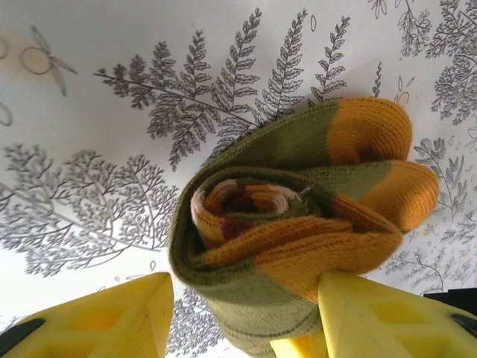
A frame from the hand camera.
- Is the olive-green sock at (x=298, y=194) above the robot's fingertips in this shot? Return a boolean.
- True.
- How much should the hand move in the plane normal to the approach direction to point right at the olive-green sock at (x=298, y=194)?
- Right by 1.8 cm / up by 2.4 cm.
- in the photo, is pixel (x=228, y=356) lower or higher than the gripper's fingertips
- Lower.
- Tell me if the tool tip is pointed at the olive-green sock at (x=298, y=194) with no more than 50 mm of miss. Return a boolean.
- True
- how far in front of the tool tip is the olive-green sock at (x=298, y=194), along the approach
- 1.8 cm.
